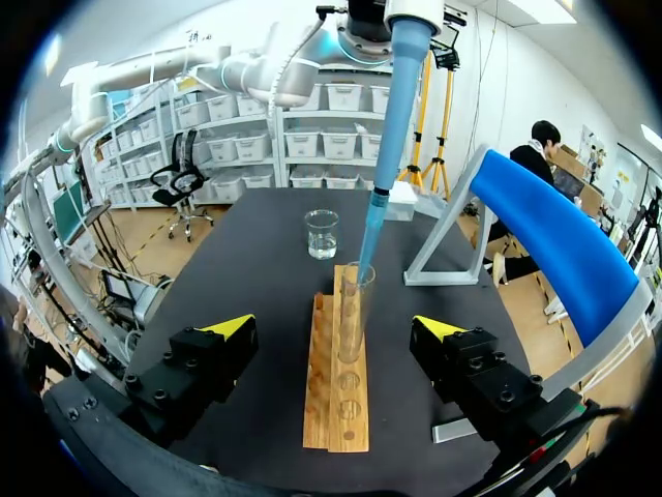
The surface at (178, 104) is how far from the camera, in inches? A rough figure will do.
About 67 inches
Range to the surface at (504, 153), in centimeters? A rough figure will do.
About 194 centimeters
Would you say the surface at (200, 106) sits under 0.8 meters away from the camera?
No
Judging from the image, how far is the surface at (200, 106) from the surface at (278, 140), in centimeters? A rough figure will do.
About 90 centimeters
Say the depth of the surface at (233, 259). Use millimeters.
About 438 millimeters
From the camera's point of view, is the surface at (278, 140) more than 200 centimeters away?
No
